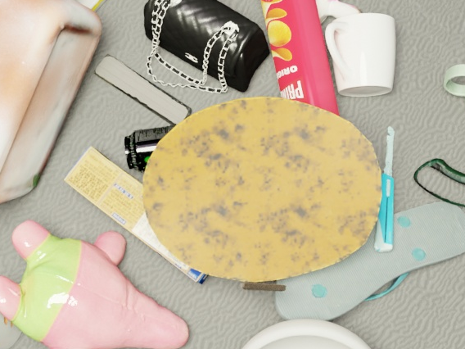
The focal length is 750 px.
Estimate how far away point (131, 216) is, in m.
0.89
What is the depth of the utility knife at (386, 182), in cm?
92.0
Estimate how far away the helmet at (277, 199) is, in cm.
85.6
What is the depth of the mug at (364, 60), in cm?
92.7
